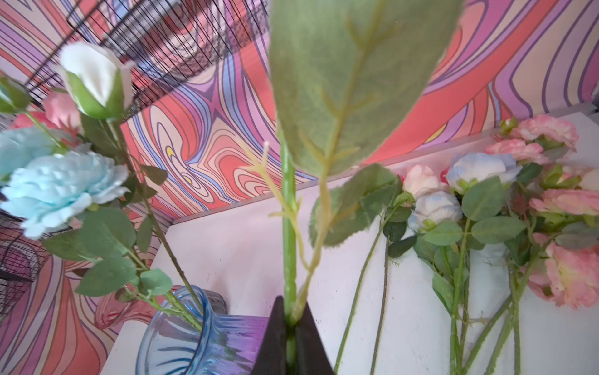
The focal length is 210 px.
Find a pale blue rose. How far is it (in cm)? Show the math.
Pixel: (51, 190)
Edges: (46, 156), (77, 214)
Size in pixels = √((77 - 46)² + (214 - 156)²) = 66 px
Actual size ≈ 4.6 cm
Distance = focal length × actual size / size in pixels = 210 × 4.6 / 66 = 14.6 cm
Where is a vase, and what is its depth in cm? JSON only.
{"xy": [177, 350], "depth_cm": 25.5}
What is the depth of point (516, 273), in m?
0.258
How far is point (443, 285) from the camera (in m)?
0.287
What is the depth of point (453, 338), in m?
0.259
